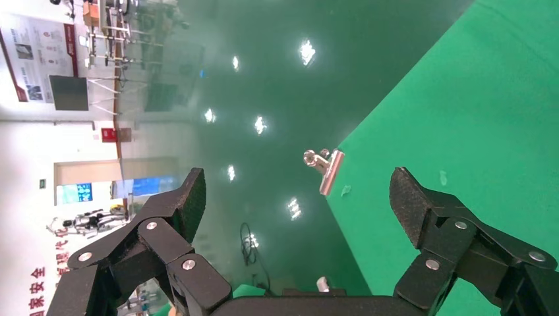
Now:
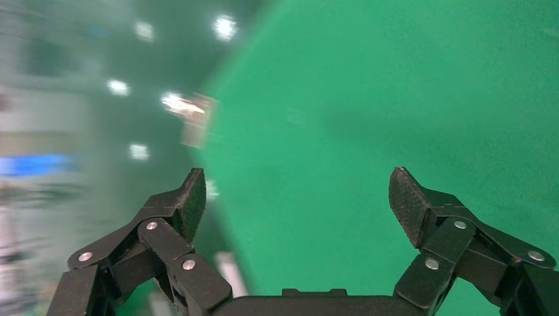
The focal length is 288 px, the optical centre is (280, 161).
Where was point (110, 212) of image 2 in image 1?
[270, 247]
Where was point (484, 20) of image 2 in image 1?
out of view
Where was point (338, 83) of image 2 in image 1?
[540, 154]
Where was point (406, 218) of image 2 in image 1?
on the gripper
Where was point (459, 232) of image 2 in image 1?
on the gripper
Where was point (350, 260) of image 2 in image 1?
out of view
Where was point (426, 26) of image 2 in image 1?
out of view
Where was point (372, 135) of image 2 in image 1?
out of view
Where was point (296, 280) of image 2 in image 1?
out of view
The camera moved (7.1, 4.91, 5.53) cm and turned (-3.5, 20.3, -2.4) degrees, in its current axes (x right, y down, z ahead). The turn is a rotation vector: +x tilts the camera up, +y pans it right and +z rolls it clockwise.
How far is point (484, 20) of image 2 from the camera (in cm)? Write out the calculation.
In image 1: out of view, so can't triangulate
Depth: about 17.0 cm
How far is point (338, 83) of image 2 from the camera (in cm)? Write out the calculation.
In image 1: (540, 154)
Lens distortion: small
With the camera's turn undone = (540, 154) rotated by (3.5, -20.3, 2.4) degrees = (396, 146)
Parallax in y = 146 - 83 = 63 px
Pixels from centre = 146 - 161 = -15 px
Depth = (focal length * move down - pixels from centre * move ahead) / parallax = (288 * 4.91 - (-15) * 5.53) / 63 = (1414.08 - (-82.95)) / 63 = 1497.03 / 63 = 23.8 cm
